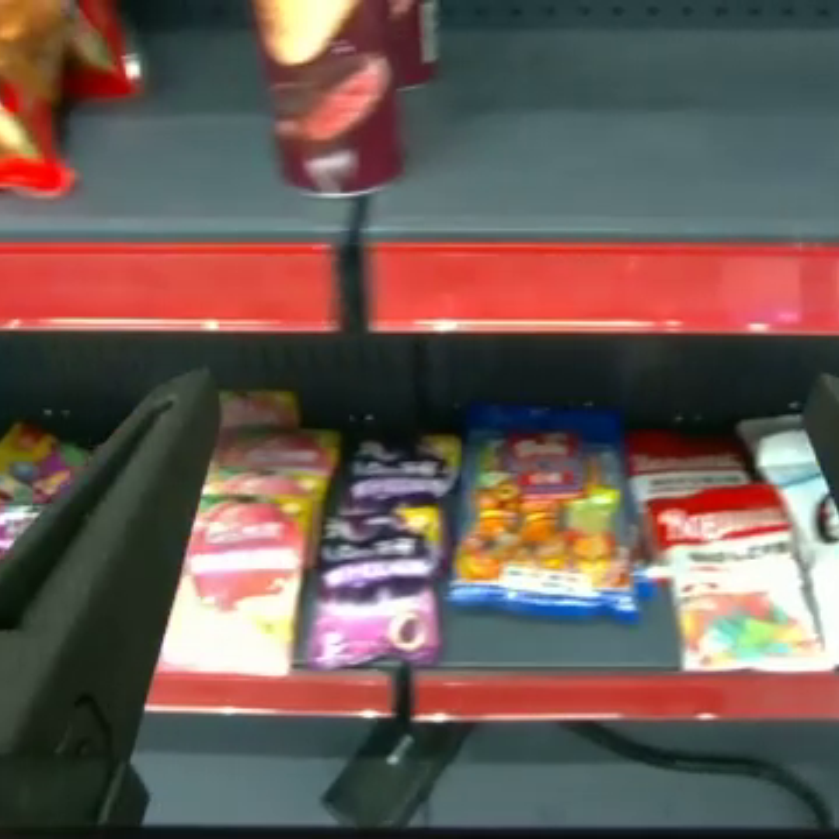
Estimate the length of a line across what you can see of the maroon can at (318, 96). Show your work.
True span: about 5.5 cm
Edges: (274, 100), (395, 90)
Span in the image = sqrt((395 - 274)^2 + (100 - 90)^2) = 121 px
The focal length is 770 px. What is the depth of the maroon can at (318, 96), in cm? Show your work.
Depth = focal length * true span / span in the image = 770 * 5.5 / 121 = 35.0 cm
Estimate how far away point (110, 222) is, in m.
0.36
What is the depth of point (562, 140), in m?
0.42
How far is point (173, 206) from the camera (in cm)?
36.7
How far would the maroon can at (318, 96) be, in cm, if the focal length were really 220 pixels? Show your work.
Depth = focal length * true span / span in the image = 220 * 5.5 / 121 = 10.0 cm
